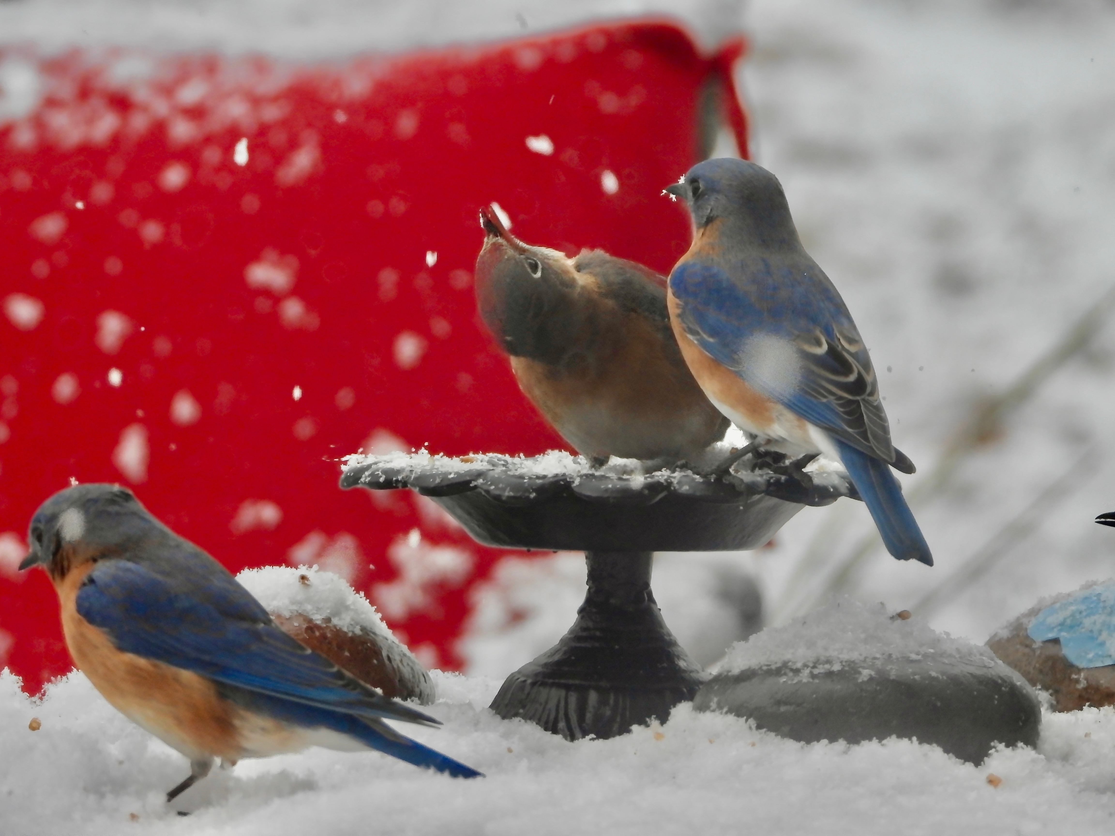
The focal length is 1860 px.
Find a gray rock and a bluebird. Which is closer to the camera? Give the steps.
Gray rock: pixel (884, 701), depth ≈ 55.8 cm
Bluebird: pixel (196, 645), depth ≈ 49.5 cm
Comparison: 49.5 < 55.8
Closer: bluebird
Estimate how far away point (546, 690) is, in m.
0.626
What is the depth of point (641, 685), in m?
0.621
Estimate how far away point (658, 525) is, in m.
0.569
